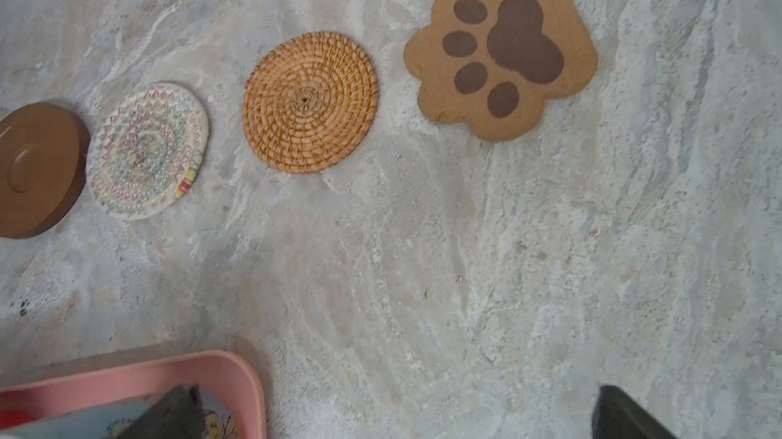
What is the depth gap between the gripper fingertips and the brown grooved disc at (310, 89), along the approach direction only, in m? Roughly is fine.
0.24 m

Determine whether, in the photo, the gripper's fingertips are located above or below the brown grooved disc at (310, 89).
below

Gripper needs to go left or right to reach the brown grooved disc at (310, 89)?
left

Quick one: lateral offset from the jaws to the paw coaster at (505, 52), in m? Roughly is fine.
0.08 m right

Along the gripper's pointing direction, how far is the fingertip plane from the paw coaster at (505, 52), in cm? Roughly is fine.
22 cm

